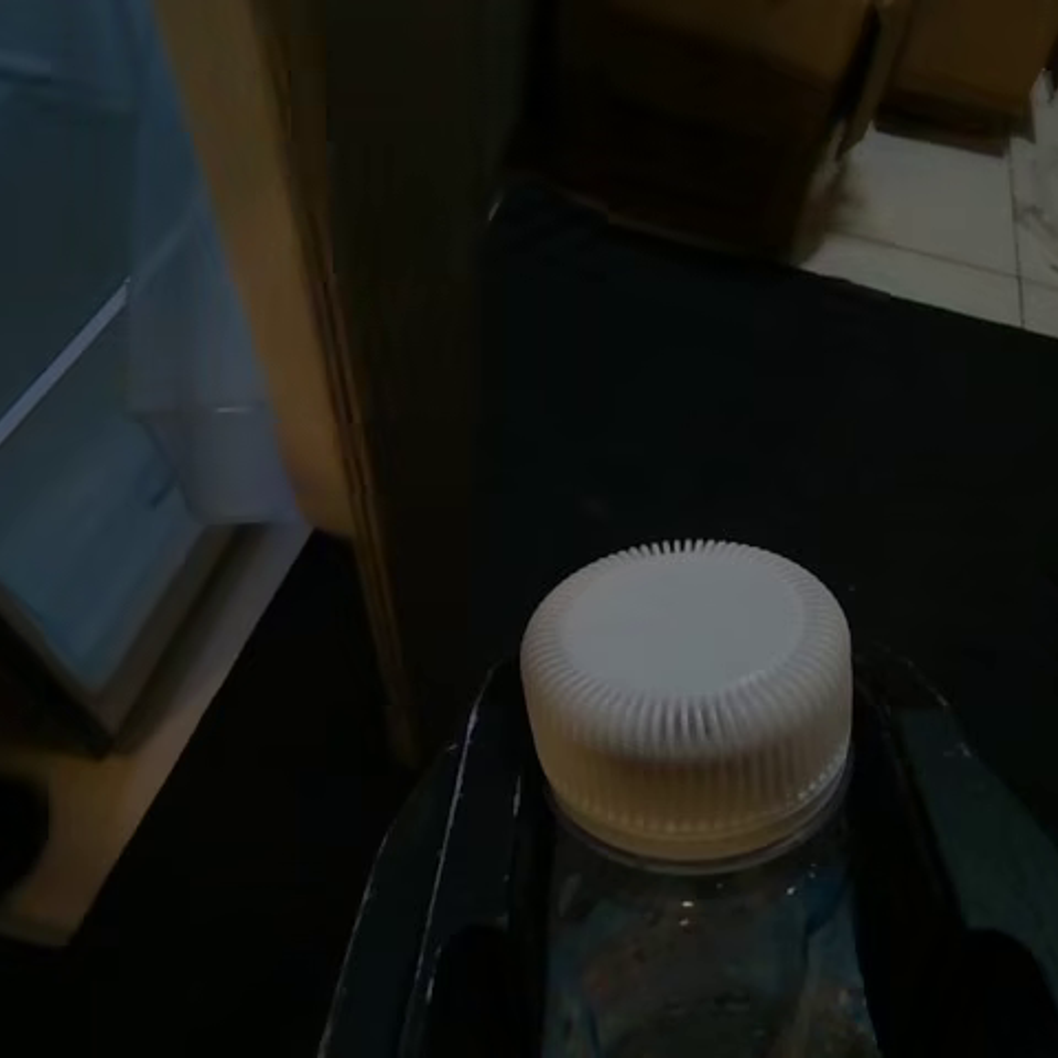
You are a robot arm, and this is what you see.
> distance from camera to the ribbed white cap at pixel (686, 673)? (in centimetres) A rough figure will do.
7 cm
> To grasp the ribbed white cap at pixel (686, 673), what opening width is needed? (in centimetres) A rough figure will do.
3 cm
